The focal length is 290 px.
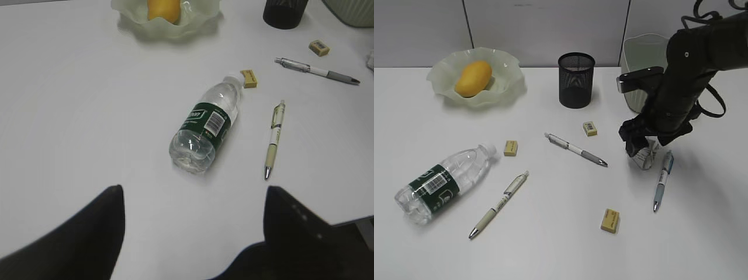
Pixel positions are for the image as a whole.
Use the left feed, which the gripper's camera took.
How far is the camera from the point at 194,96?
1.525ft

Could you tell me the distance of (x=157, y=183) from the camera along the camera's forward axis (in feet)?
1.213

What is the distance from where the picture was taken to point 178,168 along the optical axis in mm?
384

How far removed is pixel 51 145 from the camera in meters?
0.400

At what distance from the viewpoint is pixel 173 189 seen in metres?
0.365

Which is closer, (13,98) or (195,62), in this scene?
(13,98)

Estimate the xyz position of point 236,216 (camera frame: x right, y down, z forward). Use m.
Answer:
(0.059, 0.105, 0.348)

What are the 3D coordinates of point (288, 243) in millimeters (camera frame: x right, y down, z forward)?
(33, 37, 94)

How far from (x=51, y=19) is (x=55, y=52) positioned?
0.365 feet

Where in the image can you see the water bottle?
(206, 125)

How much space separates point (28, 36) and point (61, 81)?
150mm

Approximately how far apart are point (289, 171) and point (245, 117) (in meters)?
0.105

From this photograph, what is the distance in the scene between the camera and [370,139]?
42.5cm

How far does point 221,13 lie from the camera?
616mm

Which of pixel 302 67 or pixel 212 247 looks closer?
pixel 212 247

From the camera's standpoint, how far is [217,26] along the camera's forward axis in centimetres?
58.7

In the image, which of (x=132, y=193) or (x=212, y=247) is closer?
(x=212, y=247)

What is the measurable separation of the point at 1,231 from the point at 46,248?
0.320 m
